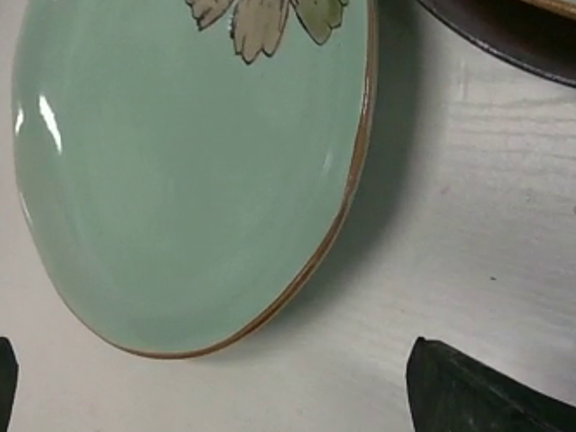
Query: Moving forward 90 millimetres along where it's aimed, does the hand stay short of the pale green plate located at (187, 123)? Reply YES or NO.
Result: YES
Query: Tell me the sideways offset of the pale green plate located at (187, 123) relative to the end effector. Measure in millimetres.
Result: 9 millimetres to the left
